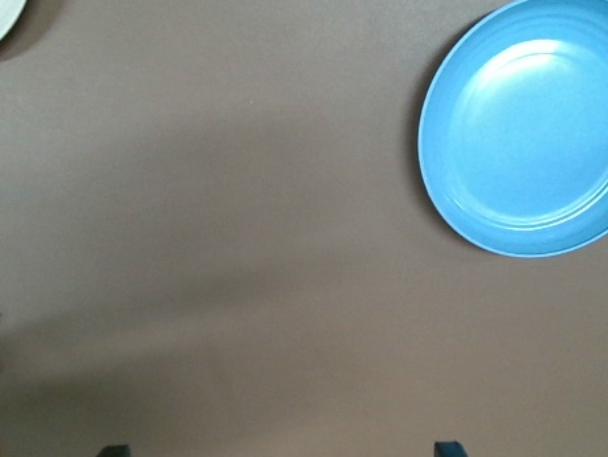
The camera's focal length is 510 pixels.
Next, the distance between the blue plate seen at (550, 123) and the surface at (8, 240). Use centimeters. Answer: 45.6 centimeters
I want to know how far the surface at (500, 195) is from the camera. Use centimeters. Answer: 41.8 centimeters
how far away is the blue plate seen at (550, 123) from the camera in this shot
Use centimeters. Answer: 40.4 centimeters
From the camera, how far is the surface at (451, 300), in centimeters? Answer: 45.1 centimeters
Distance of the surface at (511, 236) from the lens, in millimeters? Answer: 419 millimeters
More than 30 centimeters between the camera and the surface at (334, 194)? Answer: yes
